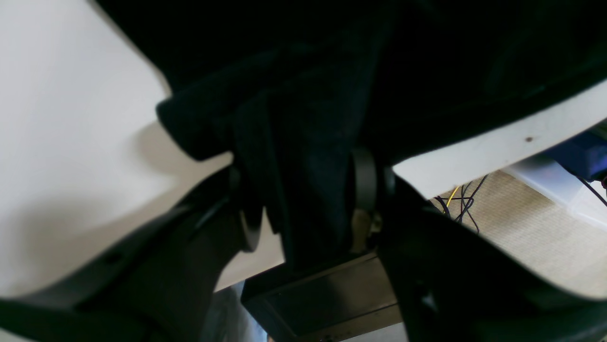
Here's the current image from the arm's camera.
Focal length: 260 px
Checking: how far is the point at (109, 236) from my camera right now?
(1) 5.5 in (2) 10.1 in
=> 1
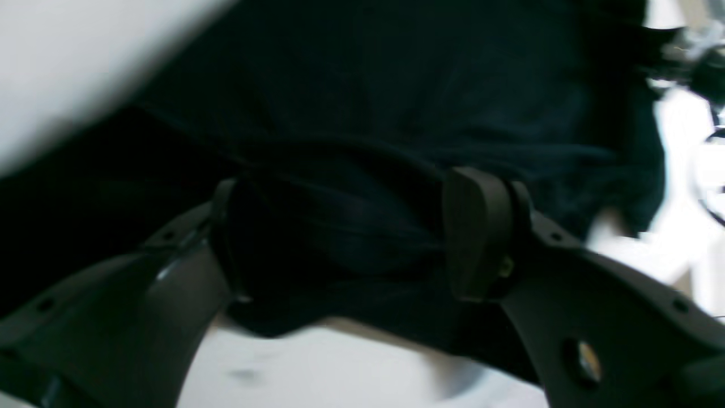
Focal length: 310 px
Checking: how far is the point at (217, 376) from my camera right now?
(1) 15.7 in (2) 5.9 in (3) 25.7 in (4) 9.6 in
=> 2
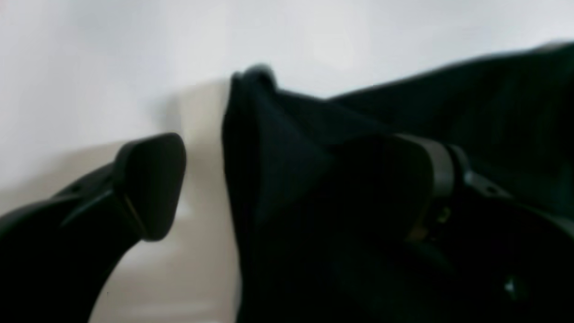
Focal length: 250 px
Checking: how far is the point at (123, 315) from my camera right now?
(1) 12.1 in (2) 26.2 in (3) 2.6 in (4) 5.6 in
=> 4
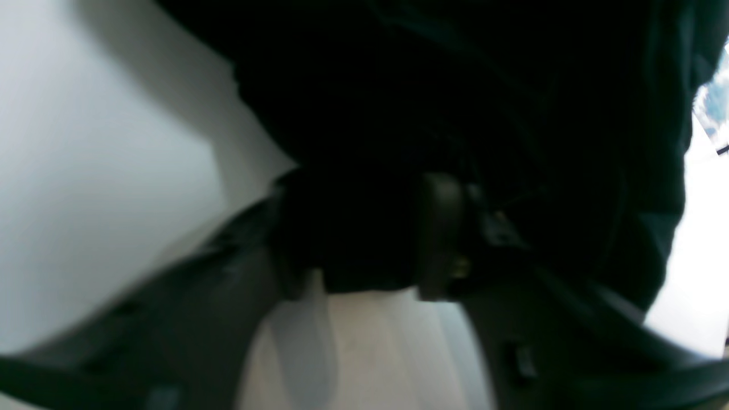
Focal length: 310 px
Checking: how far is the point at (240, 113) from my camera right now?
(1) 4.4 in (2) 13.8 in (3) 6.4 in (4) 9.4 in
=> 1
